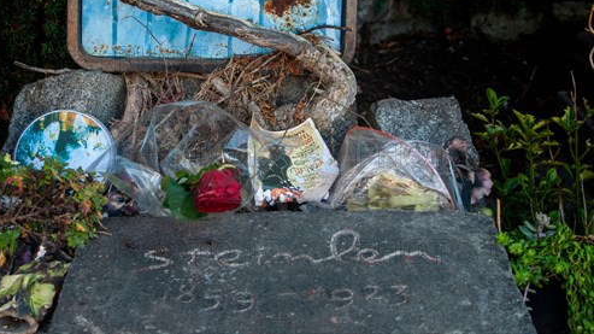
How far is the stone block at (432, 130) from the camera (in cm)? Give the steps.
Opposite edges: (370, 111), (474, 147)
True size ~ 39.3 cm
Apparent size = sqrt((474 - 370)**2 + (147 - 111)**2) = 110 px
Focal length ~ 900 px
Distance from the camera = focal length * true size / apparent size = 900 * 39.3 / 110 = 321.5 cm
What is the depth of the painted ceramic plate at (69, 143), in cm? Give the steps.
Opposite edges: (16, 141), (114, 154)
True size ~ 33.1 cm
Apparent size = sqrt((114 - 16)**2 + (154 - 141)**2) = 99 px
Distance from the camera = focal length * true size / apparent size = 900 * 33.1 / 99 = 300.9 cm
